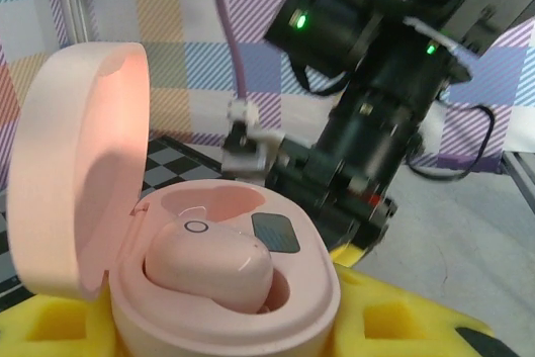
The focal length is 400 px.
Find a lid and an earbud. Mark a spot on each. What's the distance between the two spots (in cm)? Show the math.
Lid: pixel (91, 164), depth ≈ 8.0 cm
Earbud: pixel (203, 258), depth ≈ 6.1 cm
Difference in the image plane ≈ 2.7 cm
Depth difference = 8.0 - 6.1 = 1.9 cm
Total distance = √(difference in the image plane² + depth difference²) = √(2.7² + 1.9²) = 3.3 cm
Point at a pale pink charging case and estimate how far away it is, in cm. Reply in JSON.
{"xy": [64, 137], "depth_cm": 5.0}
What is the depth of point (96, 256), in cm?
7.0
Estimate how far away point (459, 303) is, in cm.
36.0
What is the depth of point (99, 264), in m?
0.068
